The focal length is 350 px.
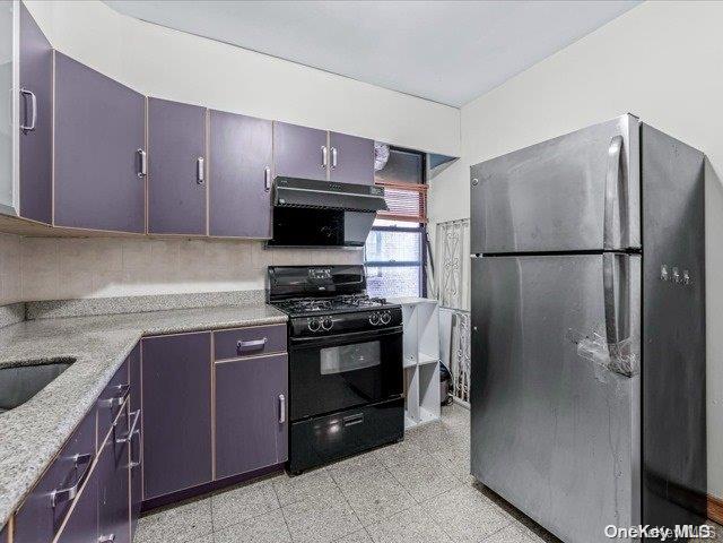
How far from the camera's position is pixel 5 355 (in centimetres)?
119

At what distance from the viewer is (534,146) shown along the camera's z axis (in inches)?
60.9

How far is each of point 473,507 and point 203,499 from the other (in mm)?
1428

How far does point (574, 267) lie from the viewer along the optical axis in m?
1.41

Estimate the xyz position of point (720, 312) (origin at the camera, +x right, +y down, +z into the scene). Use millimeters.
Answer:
(1757, 202, 1698)

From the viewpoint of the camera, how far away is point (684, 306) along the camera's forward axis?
60.9 inches

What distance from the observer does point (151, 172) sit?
196 cm

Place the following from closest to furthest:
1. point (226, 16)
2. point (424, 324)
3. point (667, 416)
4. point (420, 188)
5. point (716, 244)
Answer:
point (667, 416)
point (716, 244)
point (226, 16)
point (424, 324)
point (420, 188)

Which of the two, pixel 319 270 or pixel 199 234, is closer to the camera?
pixel 199 234

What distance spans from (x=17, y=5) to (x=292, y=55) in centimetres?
163

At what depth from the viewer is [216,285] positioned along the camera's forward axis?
243 centimetres

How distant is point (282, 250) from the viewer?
2.65 metres

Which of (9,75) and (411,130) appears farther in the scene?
(411,130)

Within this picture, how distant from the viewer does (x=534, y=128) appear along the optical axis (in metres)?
2.60

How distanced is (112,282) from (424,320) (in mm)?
2171

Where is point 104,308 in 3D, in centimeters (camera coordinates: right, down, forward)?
(-154, 22, 208)

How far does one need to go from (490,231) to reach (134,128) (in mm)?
1966

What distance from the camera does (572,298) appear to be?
4.65 ft

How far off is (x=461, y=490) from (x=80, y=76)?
2.82 m

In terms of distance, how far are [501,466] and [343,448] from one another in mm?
923

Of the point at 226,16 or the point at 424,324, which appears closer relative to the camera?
the point at 226,16

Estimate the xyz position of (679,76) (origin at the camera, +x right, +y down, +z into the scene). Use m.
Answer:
(1.66, -1.02, 1.81)

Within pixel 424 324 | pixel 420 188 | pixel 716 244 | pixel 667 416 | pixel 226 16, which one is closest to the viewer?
pixel 667 416
